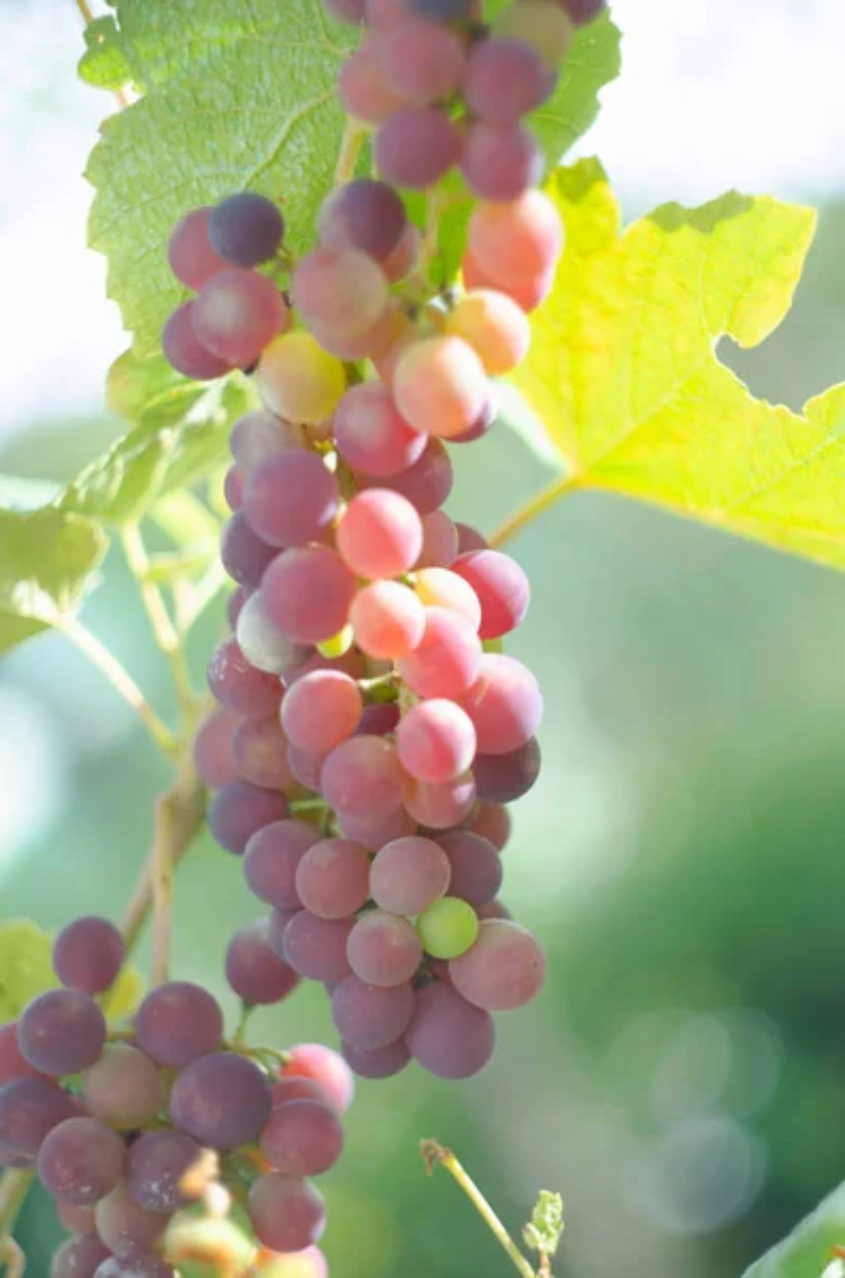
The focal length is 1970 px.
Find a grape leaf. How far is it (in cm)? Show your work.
Position in the image: (160, 452)
Edge pixels: (79, 514), (247, 384)
Span in the image = sqrt((247 - 79)**2 + (514 - 384)**2) = 212 px
Actual span ~ 4.1 cm
Distance = focal length * actual span / span in the image = 1970 * 4.1 / 212 = 38.1 cm
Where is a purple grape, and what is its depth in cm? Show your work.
Position in the image: (222, 1100)
Edge pixels: (171, 1102), (271, 1100)
Span in the image = sqrt((271 - 171)**2 + (1102 - 1100)**2) = 100 px
Actual span ~ 1.6 cm
Distance = focal length * actual span / span in the image = 1970 * 1.6 / 100 = 31.5 cm
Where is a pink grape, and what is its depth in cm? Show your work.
Position in the image: (441, 386)
Edge pixels: (435, 337), (445, 437)
Span in the image = sqrt((445 - 435)**2 + (437 - 337)**2) = 100 px
Actual span ~ 1.3 cm
Distance = focal length * actual span / span in the image = 1970 * 1.3 / 100 = 25.6 cm
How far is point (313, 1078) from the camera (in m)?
0.330
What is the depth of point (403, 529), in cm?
26.9
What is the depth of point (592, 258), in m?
0.325
